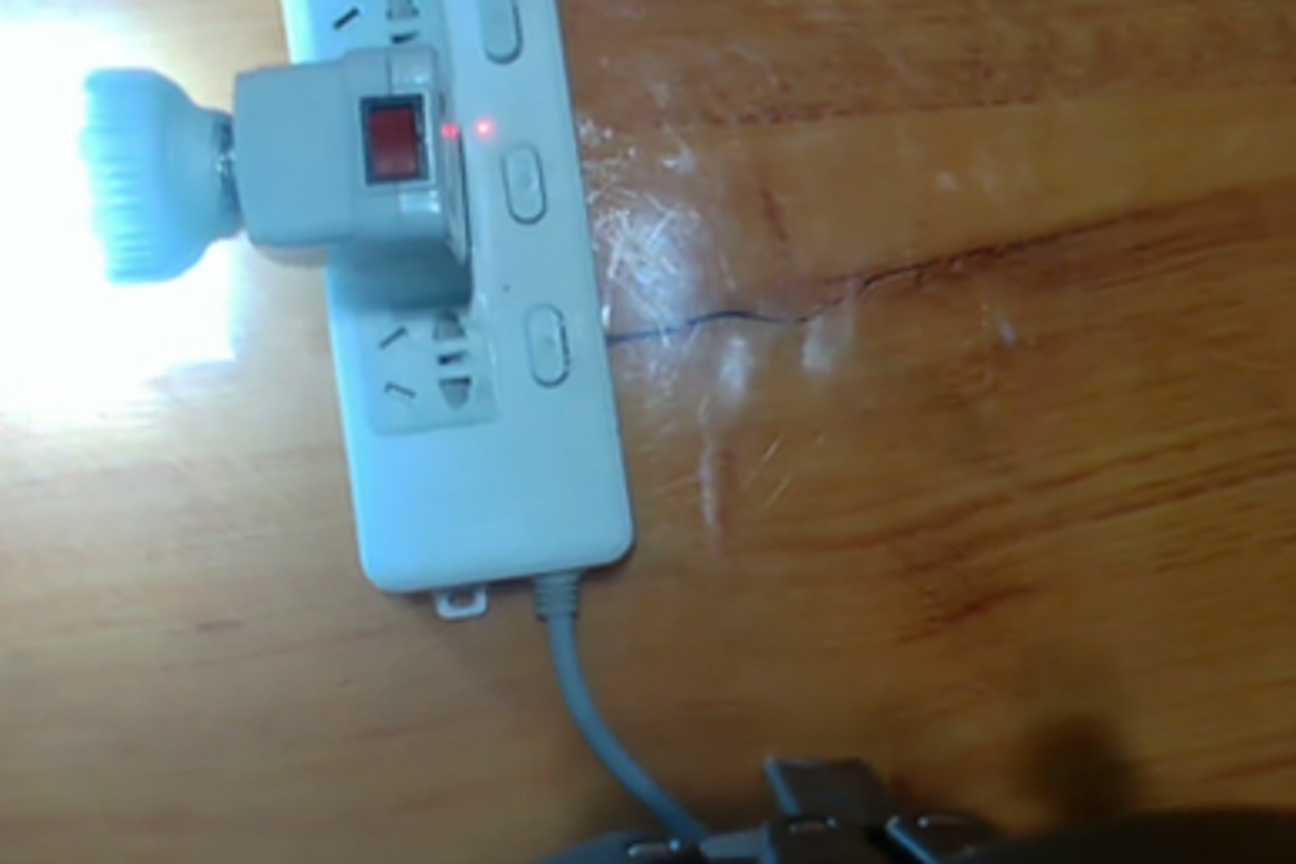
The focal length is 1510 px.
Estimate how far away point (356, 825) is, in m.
0.413
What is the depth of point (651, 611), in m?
0.414
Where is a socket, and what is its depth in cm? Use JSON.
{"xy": [470, 343], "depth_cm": 39.1}
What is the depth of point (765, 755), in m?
0.411
